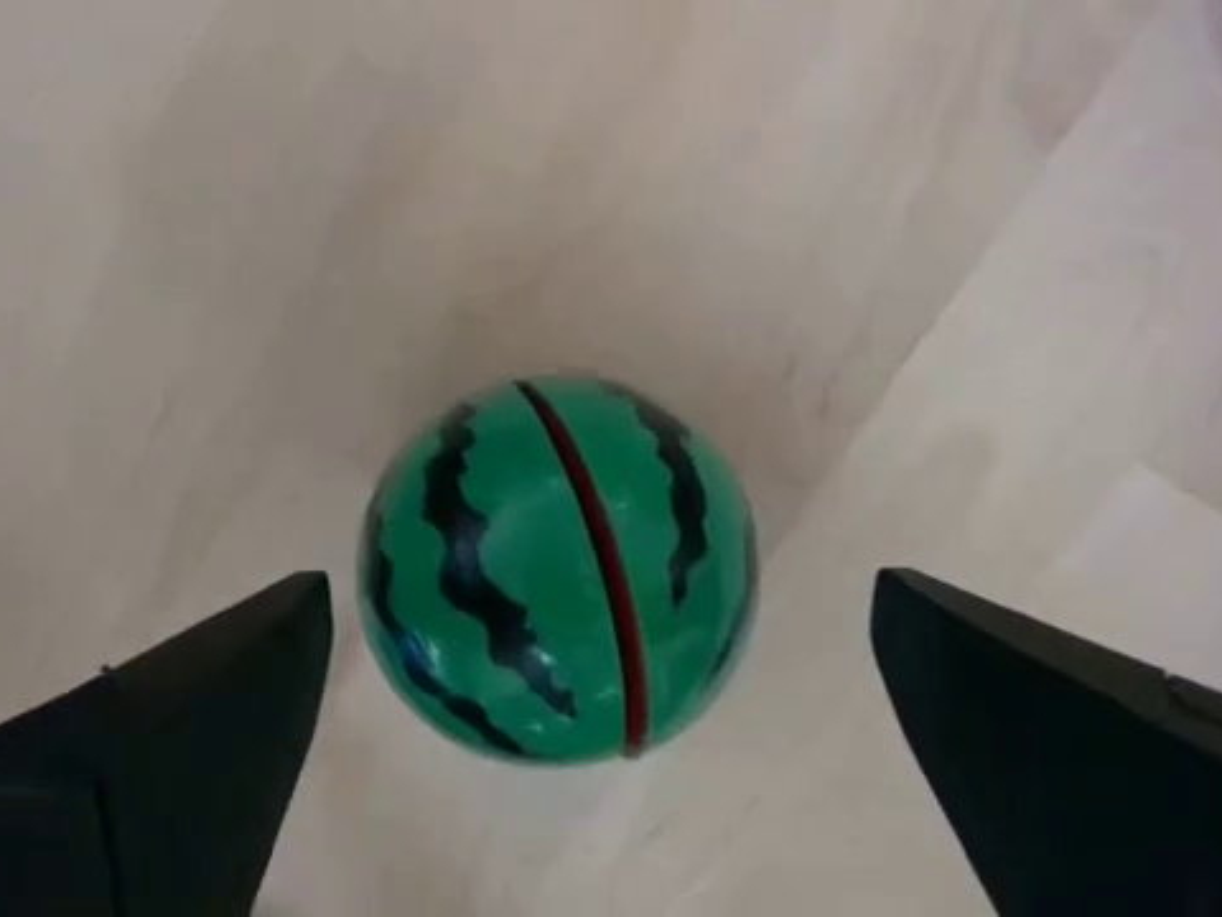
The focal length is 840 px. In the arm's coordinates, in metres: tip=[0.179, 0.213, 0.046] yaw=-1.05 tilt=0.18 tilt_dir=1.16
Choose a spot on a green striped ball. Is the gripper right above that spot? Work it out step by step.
Green striped ball: pixel (563, 604)
Going straight down, the gripper lands at: (591, 601)
Offset right in the picture: about -0.003 m
Offset up in the picture: about 0.003 m
Picture right, in the arm's axes = (cos(yaw), sin(yaw)) = (cos(-1.05), sin(-1.05)) = (0.498, -0.867)
Picture up, in the arm's axes = (-sin(yaw), cos(yaw)) = (0.867, 0.498)
Move = offset right * picture right + offset up * picture up = -0.003 * (0.498, -0.867) + 0.003 * (0.867, 0.498) = (0.001, 0.004) m
Target = tip + move = (0.179, 0.213) + (0.001, 0.004) = (0.180, 0.217) m
Distance to move = sqrt(0.001^2 + 0.004^2) = 0.004 m
Lined up (within 0.02 m)? 0.004 < 0.02, so yes
